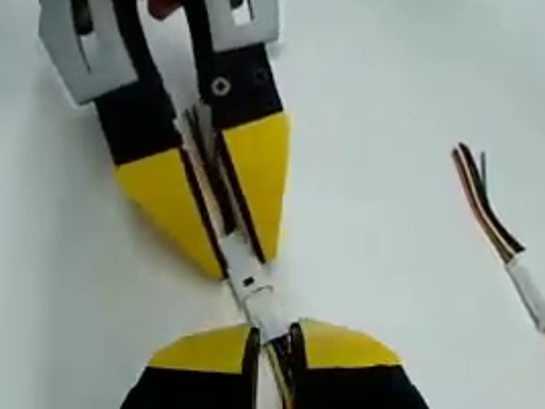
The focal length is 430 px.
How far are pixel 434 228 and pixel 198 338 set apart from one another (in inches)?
4.20

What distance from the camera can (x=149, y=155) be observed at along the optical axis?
124 millimetres

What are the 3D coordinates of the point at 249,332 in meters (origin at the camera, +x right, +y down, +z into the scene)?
(-0.006, 0.036, 0.115)

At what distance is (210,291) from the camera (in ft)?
0.475

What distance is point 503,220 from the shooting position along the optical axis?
0.564 ft

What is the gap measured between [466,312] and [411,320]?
0.075 ft

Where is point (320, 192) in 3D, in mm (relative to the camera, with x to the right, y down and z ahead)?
(19, -5, 175)

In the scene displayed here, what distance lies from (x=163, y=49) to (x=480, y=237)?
0.190 metres

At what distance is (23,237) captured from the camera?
147 mm

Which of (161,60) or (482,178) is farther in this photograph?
(161,60)

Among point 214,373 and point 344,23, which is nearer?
point 214,373

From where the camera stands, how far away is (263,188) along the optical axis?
0.134m

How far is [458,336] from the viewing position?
140 mm

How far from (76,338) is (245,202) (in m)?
0.073

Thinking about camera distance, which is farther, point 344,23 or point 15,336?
point 344,23

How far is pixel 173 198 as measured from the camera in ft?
0.423

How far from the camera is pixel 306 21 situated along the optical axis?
257 mm

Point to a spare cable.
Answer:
[531, 298]
